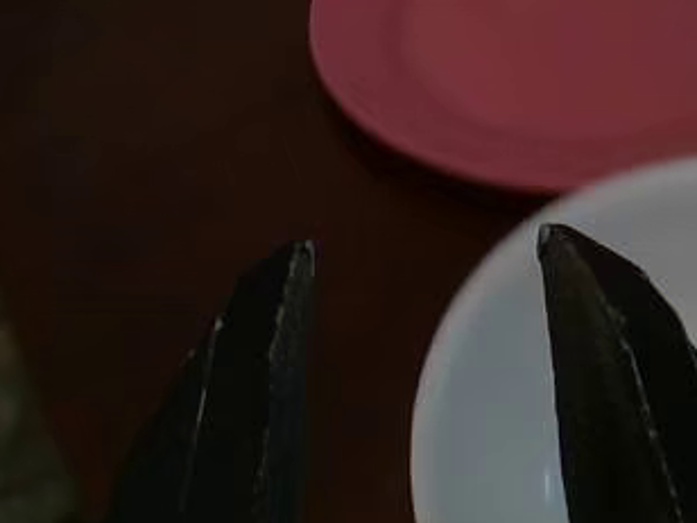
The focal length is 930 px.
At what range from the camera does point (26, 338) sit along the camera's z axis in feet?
0.995

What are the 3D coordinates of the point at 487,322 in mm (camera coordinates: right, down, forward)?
(33, 14, 220)

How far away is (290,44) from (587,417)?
0.289m

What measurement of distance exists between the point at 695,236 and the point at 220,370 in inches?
6.97

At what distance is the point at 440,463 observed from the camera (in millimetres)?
201

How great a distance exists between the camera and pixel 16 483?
2.353ft

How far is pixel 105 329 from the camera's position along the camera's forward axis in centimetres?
29.8

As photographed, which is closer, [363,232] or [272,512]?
[272,512]

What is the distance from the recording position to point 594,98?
1.008ft

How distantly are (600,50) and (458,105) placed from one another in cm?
5.6

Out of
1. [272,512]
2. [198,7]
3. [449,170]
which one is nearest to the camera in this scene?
[272,512]

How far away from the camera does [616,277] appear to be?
93 millimetres

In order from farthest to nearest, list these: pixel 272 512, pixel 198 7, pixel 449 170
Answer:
pixel 198 7, pixel 449 170, pixel 272 512

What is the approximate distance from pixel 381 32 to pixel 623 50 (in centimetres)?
8.8

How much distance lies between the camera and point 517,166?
282 mm

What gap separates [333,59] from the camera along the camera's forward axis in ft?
1.067

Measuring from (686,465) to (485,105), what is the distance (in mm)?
252

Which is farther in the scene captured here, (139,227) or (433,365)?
(139,227)

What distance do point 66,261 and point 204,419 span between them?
25.5 centimetres

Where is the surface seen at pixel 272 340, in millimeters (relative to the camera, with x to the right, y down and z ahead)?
(-7, 7, 86)

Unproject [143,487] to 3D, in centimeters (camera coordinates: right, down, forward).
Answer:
(-1.6, 1.7, 7.4)

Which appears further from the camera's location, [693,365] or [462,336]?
[462,336]

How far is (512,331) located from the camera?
22.4cm
